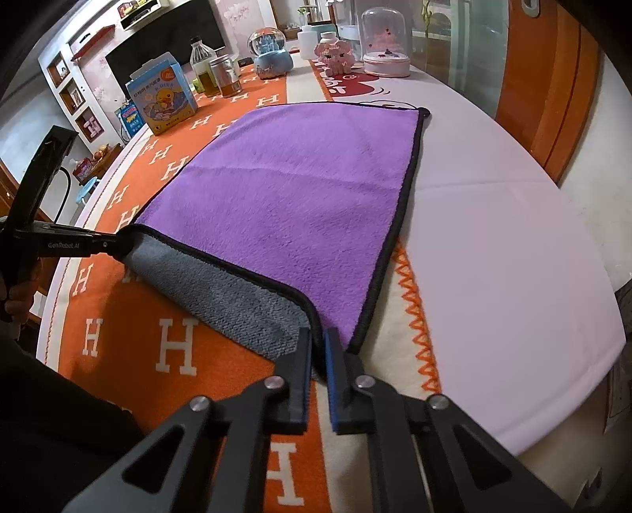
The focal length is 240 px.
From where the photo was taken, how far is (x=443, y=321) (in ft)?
0.456

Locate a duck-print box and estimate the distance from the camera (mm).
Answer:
[162, 99], 365 mm

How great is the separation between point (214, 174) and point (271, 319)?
20.1 centimetres

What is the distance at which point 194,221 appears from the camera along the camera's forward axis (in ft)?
0.708

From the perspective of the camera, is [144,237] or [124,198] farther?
[124,198]

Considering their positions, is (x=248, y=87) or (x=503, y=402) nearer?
(x=503, y=402)

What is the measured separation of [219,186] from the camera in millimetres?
237

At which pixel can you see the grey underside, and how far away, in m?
(229, 292), 0.162 m

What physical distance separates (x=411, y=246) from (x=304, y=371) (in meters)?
0.124

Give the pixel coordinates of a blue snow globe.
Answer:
(271, 49)

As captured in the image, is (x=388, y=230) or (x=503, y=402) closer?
(x=503, y=402)

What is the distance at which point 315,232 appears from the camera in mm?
182

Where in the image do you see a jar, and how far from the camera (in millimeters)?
[225,77], 398 millimeters

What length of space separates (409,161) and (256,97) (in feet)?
1.247

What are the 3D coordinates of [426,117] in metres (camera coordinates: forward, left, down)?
(0.262, -0.153, -0.216)

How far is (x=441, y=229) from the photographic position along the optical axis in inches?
6.77

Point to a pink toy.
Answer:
[334,51]

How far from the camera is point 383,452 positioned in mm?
47

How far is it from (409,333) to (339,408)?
0.085 m

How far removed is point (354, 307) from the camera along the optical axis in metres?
0.148

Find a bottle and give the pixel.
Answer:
(204, 65)

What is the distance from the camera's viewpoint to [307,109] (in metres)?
0.299

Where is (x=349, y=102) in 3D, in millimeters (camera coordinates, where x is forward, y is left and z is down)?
(292, -49, -250)
